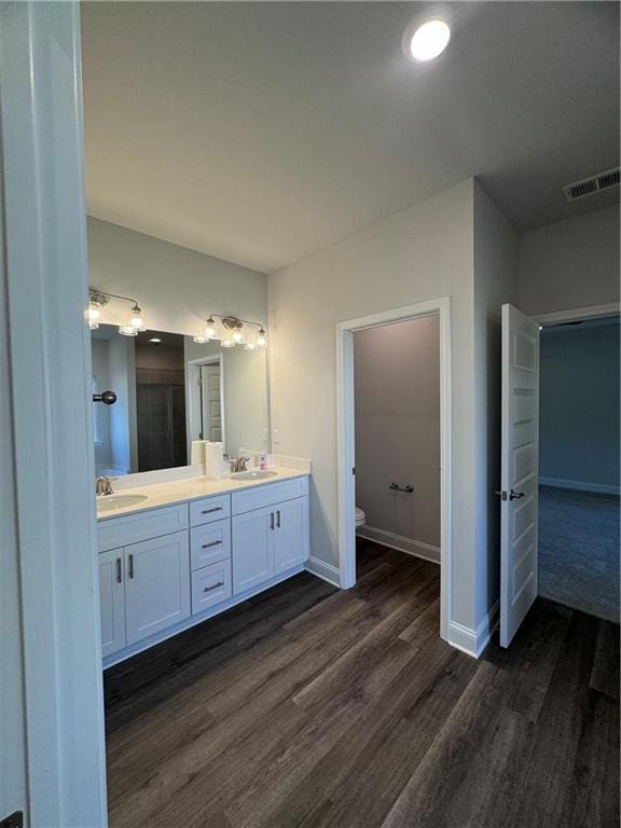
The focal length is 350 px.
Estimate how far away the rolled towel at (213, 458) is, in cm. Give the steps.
Edge pixels: (214, 442), (214, 479)
Physical size ≈ 29.8 cm
Apparent size = 479 - 442 = 37 px
Distance from the camera = focal length · physical size / apparent size = 350 · 29.8 / 37 = 281.9 cm
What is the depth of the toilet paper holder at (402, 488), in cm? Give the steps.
Edge pixels: (388, 486), (414, 490)
Physical size ≈ 25.1 cm
Apparent size = √((414 - 388)² + (490 - 486)²) = 26 px
Distance from the camera = focal length · physical size / apparent size = 350 · 25.1 / 26 = 337.9 cm
